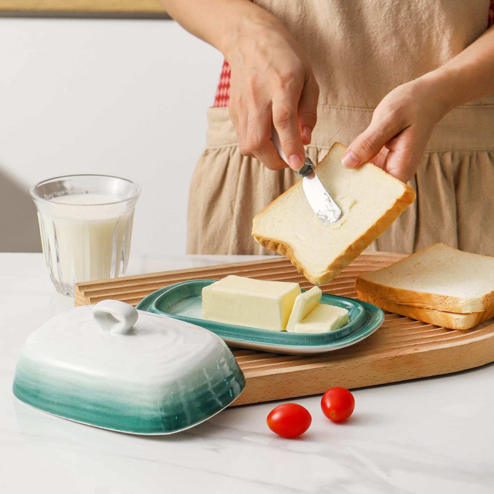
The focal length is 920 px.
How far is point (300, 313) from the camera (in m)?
0.682
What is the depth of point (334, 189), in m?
0.818
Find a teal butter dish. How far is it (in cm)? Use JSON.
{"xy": [265, 339], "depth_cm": 67.2}
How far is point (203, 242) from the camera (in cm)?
104.6
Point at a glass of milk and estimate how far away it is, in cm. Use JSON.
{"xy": [85, 226], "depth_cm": 81.6}
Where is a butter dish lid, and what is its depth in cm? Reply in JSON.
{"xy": [127, 369], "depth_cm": 58.2}
